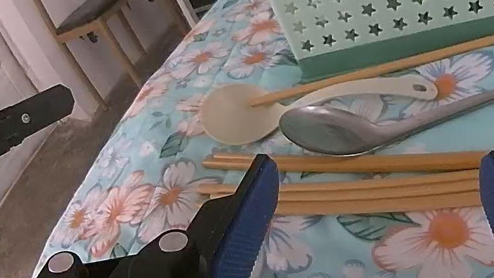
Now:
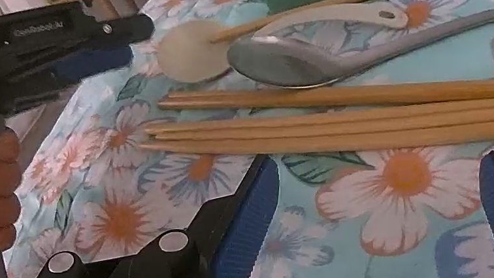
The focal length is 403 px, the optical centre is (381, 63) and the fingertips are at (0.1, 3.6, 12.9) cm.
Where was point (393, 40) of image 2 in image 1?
[426, 111]
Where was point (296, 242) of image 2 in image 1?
out of view
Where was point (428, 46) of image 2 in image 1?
[458, 118]
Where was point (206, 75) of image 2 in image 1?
[250, 138]
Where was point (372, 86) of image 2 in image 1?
[412, 154]
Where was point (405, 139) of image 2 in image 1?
[445, 201]
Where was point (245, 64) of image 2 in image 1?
[294, 132]
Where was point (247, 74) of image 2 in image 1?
[295, 141]
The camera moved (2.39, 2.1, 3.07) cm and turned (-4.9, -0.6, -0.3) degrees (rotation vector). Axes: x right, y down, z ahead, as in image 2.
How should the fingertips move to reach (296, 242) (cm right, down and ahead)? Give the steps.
Same point in image 1: out of view, so can't triangulate
Depth by eye ~ 13.7 cm
Right of the camera ~ -3.1 cm
Down from the camera ~ 6.7 cm
Offset = (right, down, depth) - fingertips = (-3.1, 6.7, 13.7) - (0.1, 3.6, 12.9) = (-3.2, 3.1, 0.8) cm
Between the fingers? no
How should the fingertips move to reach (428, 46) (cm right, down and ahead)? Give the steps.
Same point in image 1: (458, 118)
Lens distortion: small
Without the rotation = (458, 118) rotated by (4.9, 0.6, 0.3) degrees = (462, 84)
Parallax in y = 84 - 46 = 38 px
Pixels from centre = 84 - 63 = 21 px
Depth = (focal length * move down - pixels from centre * move ahead) / parallax = (403 * 2.1 - 21 * 3.07) / 38 = (846.3 - 64.47) / 38 = 781.83 / 38 = 20.6 cm
Right of the camera = (x - centre x) * depth / focal length = (428 - 381) * 20.6 / 403 = 2.4 cm
Down from the camera = (y - centre y) * depth / focal length = (46 - 63) * 20.6 / 403 = -0.9 cm
Offset = (right, down, depth) - fingertips = (2.4, -0.9, 20.6) - (0.1, 3.6, 12.9) = (2.3, -4.5, 7.7) cm
Between the fingers? no
